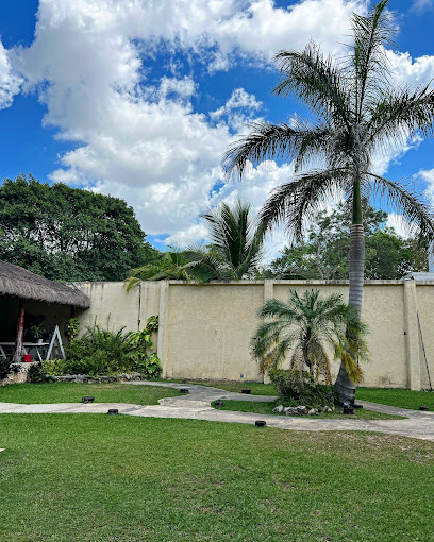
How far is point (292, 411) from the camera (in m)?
7.297
